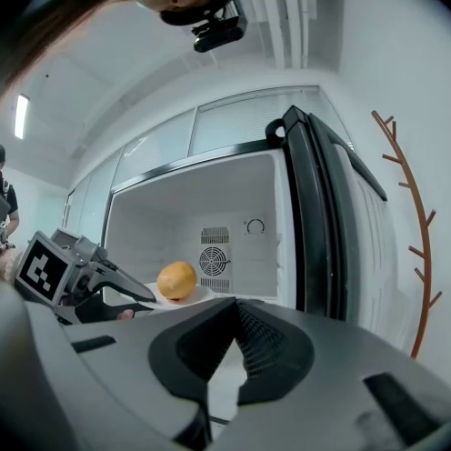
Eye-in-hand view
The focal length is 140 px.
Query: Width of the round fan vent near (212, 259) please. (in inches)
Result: Somewhere near 3.2 inches.
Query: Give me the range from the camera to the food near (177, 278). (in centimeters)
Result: 20.5 centimeters from the camera.
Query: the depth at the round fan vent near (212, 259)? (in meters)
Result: It's 0.378 meters away.
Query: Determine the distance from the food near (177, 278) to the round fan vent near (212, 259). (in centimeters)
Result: roughly 17.5 centimeters
